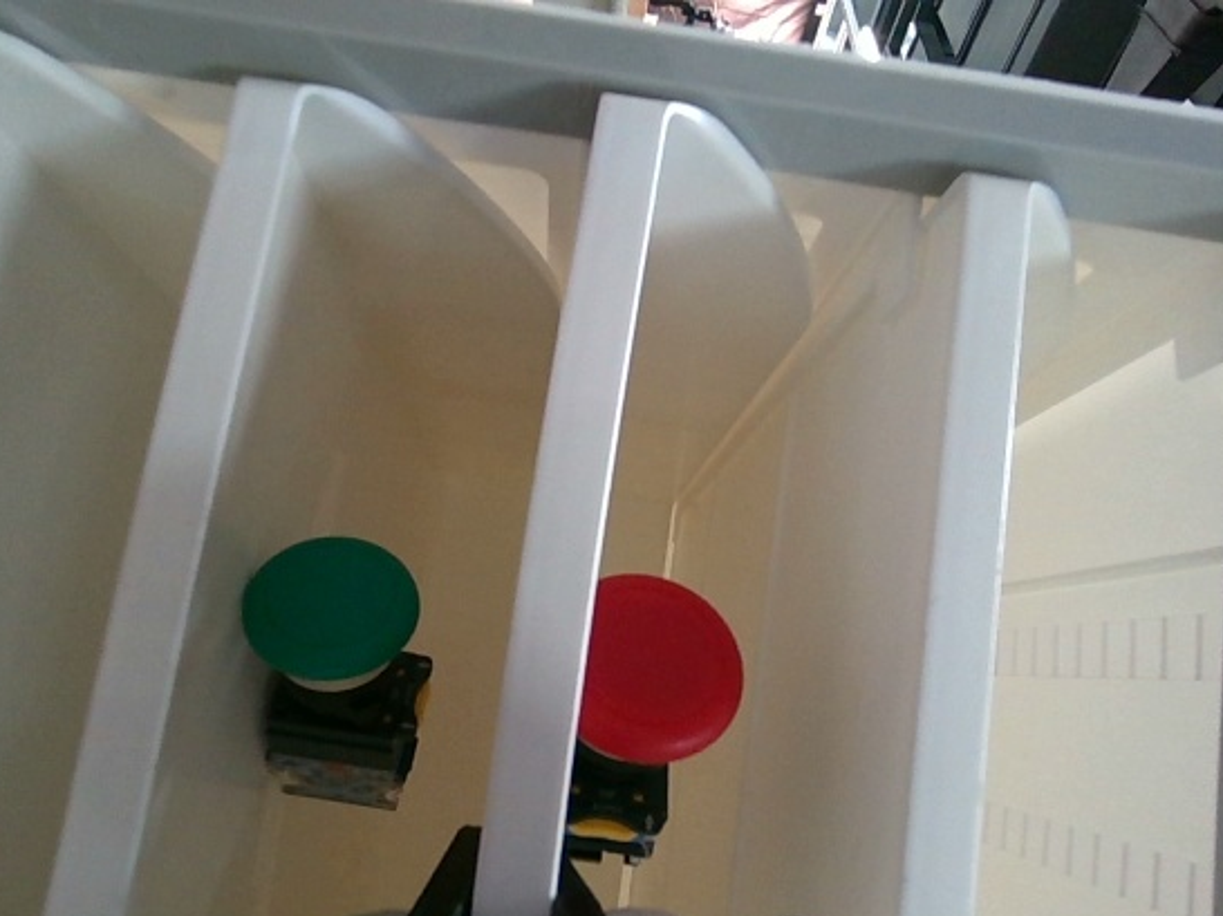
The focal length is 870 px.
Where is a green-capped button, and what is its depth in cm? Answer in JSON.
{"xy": [330, 605], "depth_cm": 19.1}
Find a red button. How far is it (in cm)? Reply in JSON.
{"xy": [664, 661], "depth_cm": 17.5}
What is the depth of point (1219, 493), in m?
0.181
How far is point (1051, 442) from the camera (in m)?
0.240
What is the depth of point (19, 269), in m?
0.184
